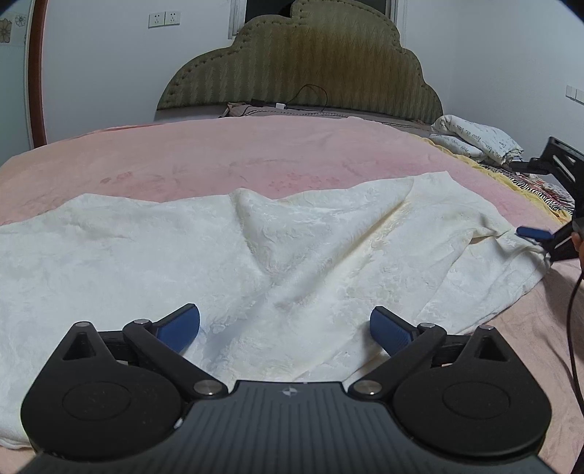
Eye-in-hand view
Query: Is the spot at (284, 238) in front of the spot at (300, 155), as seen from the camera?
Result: Yes
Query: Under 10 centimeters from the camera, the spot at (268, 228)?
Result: No
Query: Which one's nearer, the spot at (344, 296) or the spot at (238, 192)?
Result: spot at (344, 296)
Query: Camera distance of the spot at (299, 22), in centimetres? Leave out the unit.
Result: 115.1
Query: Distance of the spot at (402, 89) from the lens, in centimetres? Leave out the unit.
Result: 162.1
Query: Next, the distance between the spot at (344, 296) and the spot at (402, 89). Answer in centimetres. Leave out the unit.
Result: 203.1
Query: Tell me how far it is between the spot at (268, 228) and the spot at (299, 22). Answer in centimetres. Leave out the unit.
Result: 155.7
